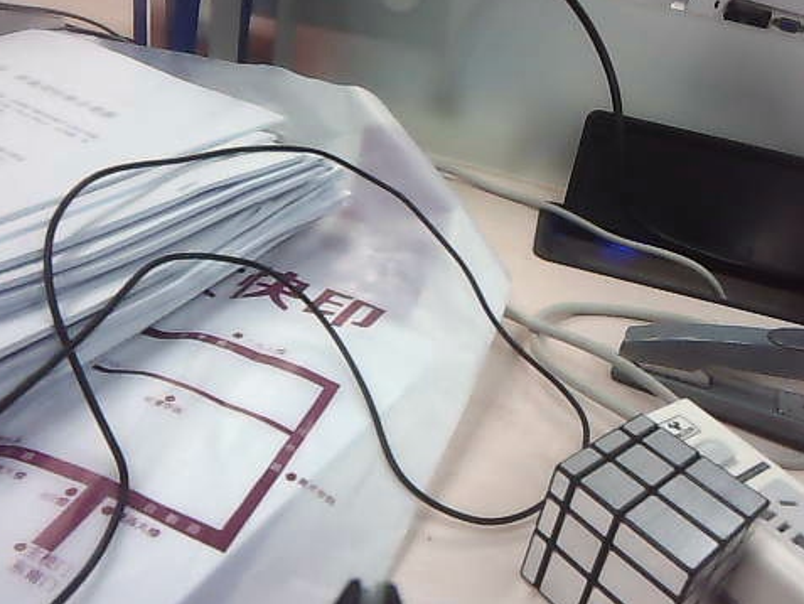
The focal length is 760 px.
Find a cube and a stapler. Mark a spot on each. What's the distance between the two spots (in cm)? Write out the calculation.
Cube: at (643, 523), depth ≈ 25.5 cm
Stapler: at (766, 380), depth ≈ 40.4 cm
Gap in the image plane ≈ 10.7 cm
Depth gap = 40.4 - 25.5 = 14.9 cm
Straight-line distance = √(gap in the image plane² + depth gap²) = √(10.7² + 14.9²) = 18.3 cm
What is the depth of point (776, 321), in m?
0.536
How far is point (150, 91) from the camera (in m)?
0.442
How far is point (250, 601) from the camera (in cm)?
25.1
